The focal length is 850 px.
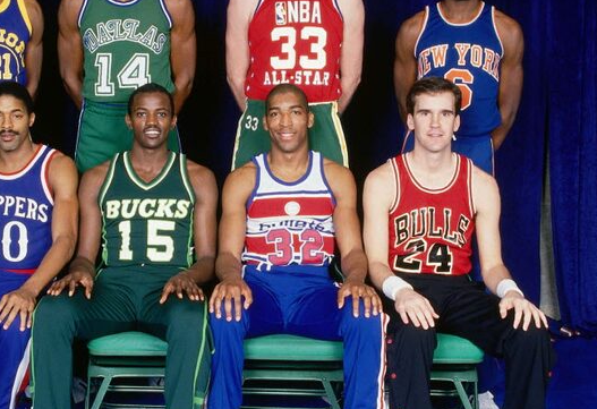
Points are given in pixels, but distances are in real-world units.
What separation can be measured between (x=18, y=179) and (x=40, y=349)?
74cm

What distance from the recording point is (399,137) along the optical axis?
4.25 m

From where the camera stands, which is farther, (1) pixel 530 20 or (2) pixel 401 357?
(1) pixel 530 20

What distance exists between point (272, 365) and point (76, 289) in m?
0.70

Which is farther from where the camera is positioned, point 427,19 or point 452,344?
point 427,19

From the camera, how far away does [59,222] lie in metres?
2.96

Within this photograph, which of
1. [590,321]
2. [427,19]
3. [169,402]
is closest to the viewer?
[169,402]

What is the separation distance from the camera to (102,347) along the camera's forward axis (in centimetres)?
271

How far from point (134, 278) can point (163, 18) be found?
1.14 meters

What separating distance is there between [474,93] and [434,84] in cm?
59

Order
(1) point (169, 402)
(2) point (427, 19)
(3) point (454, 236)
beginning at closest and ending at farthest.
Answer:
(1) point (169, 402) < (3) point (454, 236) < (2) point (427, 19)

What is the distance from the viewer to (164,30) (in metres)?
3.44

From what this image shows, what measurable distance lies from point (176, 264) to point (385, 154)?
1598 mm

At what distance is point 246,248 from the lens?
3.03m

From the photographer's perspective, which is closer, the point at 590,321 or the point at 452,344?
the point at 452,344

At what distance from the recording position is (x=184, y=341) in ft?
8.38

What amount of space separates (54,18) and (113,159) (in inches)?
61.5

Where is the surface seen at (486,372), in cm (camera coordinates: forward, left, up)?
(316, -69, -61)

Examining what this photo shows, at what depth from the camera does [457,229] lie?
2969 millimetres

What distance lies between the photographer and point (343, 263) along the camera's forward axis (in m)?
2.93

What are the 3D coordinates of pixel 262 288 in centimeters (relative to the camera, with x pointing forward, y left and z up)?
(287, 12, -28)

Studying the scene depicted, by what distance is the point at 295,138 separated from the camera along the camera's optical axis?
2.95 metres

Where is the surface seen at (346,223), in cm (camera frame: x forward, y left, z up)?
(299, -17, -7)
